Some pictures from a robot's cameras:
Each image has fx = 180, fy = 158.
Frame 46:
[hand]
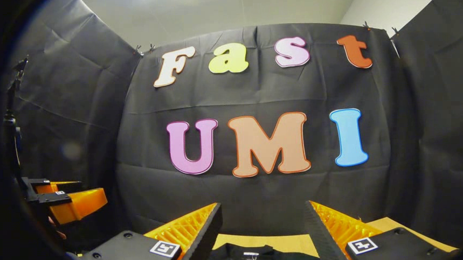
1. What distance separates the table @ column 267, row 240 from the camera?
Roughly 63.0 centimetres from the viewpoint.
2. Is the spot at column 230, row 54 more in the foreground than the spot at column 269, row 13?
yes
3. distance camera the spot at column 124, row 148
Depth: 98.5 centimetres.
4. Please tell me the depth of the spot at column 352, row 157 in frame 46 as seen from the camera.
Around 63.7 centimetres.
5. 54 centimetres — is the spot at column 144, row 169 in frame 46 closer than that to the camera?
no
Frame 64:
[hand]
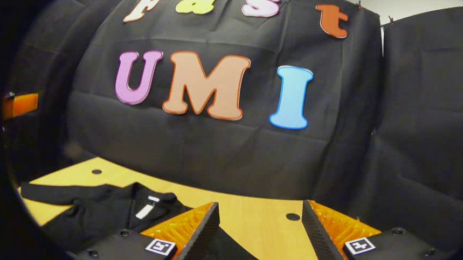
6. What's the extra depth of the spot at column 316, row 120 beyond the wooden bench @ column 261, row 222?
18.6 centimetres farther.
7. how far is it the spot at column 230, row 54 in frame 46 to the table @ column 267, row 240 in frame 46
Around 111.9 centimetres.
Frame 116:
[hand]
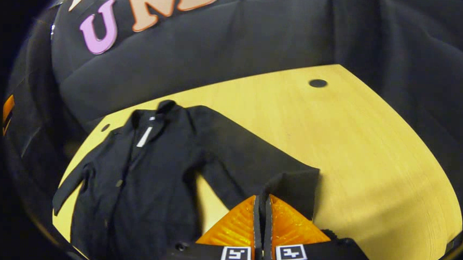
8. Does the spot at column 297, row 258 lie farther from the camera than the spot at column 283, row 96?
no
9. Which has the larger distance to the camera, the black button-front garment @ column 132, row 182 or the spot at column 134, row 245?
The farther one is the black button-front garment @ column 132, row 182.
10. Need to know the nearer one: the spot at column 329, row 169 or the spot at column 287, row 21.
The spot at column 329, row 169.
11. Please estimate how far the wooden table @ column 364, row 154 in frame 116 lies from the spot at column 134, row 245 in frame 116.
I'd say 44.0 centimetres.
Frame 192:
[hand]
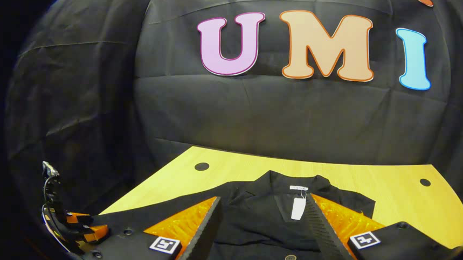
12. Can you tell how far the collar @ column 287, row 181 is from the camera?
Estimated at 50.5 centimetres.
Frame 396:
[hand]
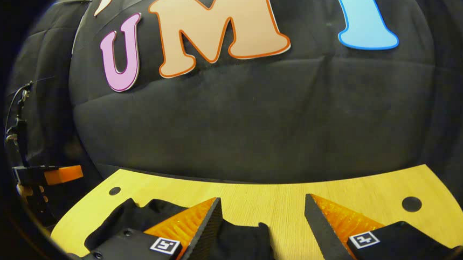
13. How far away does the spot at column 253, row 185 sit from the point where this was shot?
It's 44.7 centimetres away.
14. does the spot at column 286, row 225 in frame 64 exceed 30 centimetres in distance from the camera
yes
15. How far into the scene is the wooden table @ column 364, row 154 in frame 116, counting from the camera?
23.9 centimetres from the camera.
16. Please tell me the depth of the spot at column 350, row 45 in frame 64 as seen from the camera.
Around 66.3 centimetres.
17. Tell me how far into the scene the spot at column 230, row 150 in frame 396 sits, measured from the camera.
The depth is 49.2 centimetres.
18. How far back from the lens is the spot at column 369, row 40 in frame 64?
Roughly 64.0 centimetres from the viewpoint.
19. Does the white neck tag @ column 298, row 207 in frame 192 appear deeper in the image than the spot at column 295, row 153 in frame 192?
no
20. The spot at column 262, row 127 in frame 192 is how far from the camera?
Estimated at 70.9 centimetres.
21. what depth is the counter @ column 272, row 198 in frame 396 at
The camera is 38.2 centimetres from the counter @ column 272, row 198 in frame 396.
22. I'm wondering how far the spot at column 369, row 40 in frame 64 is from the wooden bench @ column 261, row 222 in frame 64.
Close to 113.2 centimetres.
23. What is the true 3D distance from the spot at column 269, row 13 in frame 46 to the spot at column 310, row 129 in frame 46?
They're about 201.0 centimetres apart.
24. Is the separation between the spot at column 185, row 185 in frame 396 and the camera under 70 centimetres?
yes
